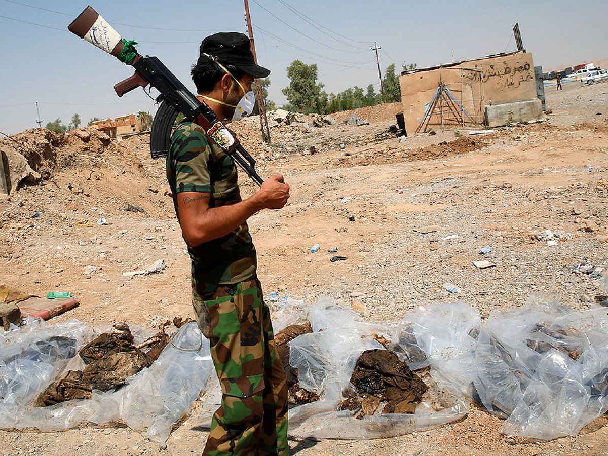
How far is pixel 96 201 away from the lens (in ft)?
31.4

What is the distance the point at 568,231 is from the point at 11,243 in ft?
22.9

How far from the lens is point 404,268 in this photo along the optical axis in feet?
15.9

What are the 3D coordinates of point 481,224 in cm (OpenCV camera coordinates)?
(198, -4, 591)

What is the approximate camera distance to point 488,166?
31.9 ft

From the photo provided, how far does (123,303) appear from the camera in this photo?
487 cm

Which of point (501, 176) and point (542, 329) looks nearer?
point (542, 329)

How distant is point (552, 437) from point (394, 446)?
0.67 m

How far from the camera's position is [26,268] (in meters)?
6.27

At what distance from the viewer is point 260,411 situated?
188 centimetres

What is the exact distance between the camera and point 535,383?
2458 millimetres

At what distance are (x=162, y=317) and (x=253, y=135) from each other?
1734 cm

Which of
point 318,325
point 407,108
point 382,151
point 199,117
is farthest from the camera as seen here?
point 407,108

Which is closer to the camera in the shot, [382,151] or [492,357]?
[492,357]

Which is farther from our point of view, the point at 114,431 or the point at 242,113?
the point at 114,431

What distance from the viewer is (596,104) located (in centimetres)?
1827

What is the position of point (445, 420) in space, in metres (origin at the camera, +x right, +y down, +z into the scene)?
(0.67, 0.91, 2.50)

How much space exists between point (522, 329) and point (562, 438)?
0.63m

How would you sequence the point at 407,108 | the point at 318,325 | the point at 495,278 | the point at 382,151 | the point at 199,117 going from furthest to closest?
1. the point at 407,108
2. the point at 382,151
3. the point at 495,278
4. the point at 318,325
5. the point at 199,117

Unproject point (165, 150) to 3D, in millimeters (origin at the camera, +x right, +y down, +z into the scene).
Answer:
(-675, -376, 2488)

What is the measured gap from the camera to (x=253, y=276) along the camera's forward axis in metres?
1.91

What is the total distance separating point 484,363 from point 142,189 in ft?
32.3

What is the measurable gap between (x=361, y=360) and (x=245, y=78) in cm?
164
